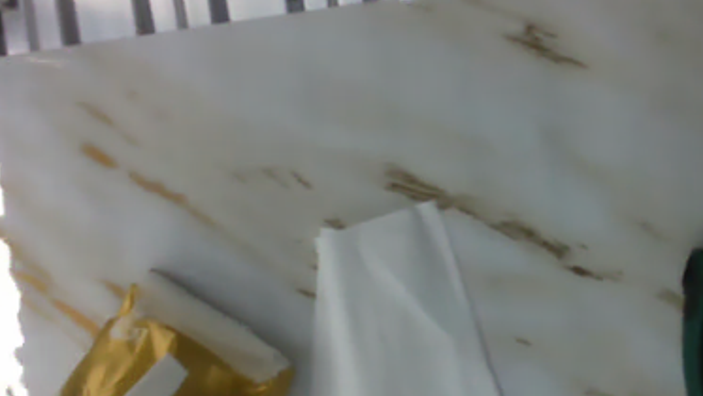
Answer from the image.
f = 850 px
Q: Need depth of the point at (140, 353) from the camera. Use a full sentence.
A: Along the camera's viewing axis, the point at (140, 353) is 0.42m out.
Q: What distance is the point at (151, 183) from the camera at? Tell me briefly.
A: The camera depth at the point at (151, 183) is 0.45m.
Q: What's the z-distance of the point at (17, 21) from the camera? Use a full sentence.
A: The photo places the point at (17, 21) at a depth of 0.46m.
